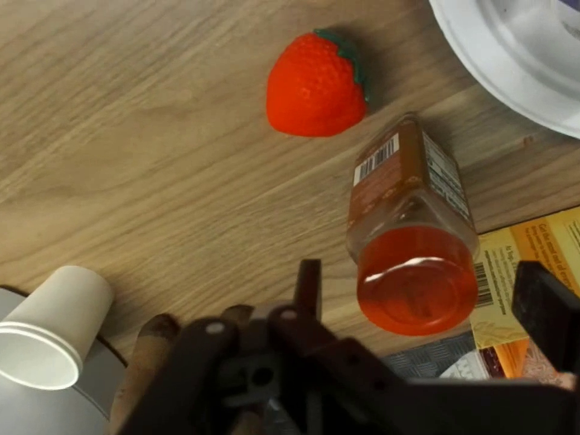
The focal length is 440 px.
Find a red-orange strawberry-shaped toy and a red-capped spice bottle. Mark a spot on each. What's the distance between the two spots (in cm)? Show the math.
Red-orange strawberry-shaped toy: pixel (315, 87), depth ≈ 18.6 cm
Red-capped spice bottle: pixel (411, 199), depth ≈ 17.0 cm
Gap across the image ≈ 6.0 cm
Depth gap = 18.6 − 17.0 = 1.6 cm
Total distance = √(gap across the image² + depth gap²) = √(6.0² + 1.6²) = 6.2 cm
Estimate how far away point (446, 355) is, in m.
0.34
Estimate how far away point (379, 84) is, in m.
0.22
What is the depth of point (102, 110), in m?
0.24
